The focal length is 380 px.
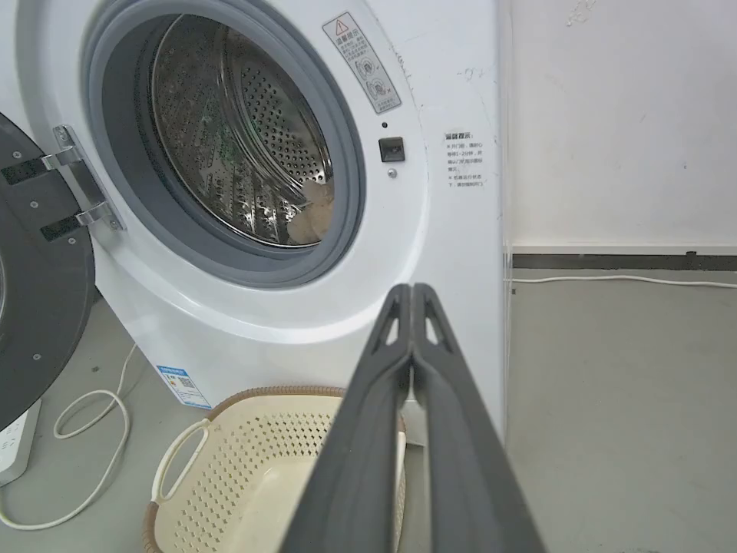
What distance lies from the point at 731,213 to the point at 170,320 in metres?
1.073

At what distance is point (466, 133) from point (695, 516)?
22.28 inches

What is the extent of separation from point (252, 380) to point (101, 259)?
0.282 m

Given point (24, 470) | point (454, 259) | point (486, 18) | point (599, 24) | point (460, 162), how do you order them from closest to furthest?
point (486, 18) → point (460, 162) → point (454, 259) → point (599, 24) → point (24, 470)

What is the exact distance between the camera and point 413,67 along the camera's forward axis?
0.281m

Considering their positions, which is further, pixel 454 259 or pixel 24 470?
pixel 24 470

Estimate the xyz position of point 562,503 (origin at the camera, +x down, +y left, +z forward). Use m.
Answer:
(0.314, -0.266, 0.492)

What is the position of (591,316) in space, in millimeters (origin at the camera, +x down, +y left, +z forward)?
(84, -471, 758)

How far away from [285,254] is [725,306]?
86.2cm

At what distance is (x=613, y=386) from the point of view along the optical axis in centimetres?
61.4

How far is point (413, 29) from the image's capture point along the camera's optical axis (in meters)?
0.267

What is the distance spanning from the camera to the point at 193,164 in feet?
1.850

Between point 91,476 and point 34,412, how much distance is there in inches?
11.10

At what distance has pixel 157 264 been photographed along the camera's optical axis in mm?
562

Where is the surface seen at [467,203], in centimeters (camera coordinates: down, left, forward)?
(-6.4, -8.7, 32.6)

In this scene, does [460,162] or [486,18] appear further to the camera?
[460,162]

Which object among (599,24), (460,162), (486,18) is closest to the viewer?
(486,18)

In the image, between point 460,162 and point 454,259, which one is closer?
point 460,162

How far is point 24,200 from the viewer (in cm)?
44.8

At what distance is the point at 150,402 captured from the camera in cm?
83.5

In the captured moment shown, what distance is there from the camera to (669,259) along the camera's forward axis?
78.4cm

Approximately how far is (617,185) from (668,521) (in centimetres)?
61.4

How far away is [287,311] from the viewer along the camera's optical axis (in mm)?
524
